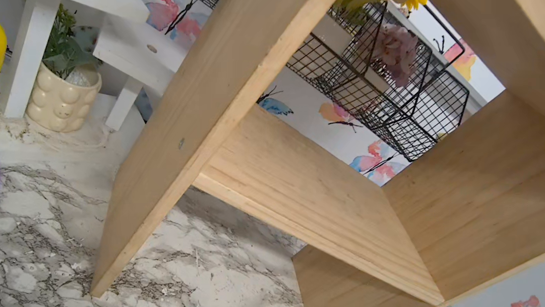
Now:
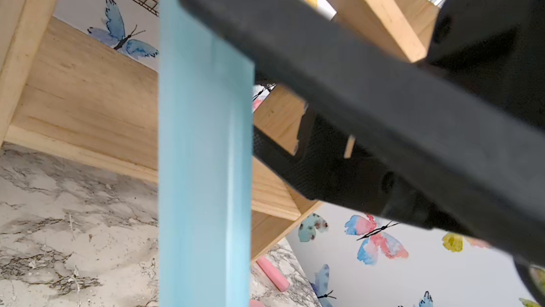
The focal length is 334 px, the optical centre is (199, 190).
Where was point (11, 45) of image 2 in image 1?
[225, 112]
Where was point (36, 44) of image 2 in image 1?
[244, 112]
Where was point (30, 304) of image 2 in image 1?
out of view
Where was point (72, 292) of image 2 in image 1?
out of view
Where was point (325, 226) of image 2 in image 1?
out of view
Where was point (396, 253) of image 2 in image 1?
out of view
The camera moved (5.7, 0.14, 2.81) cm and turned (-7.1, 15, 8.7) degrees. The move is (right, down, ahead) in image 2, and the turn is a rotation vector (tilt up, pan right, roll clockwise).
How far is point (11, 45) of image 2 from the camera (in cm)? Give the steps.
Match in image 1: (225, 112)
Lens distortion: small, but non-square pixels can throw off triangulation
Depth ~ 19.3 cm
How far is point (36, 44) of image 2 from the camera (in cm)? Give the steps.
Match in image 1: (244, 112)
Lens distortion: small, but non-square pixels can throw off triangulation
Depth ~ 19.5 cm
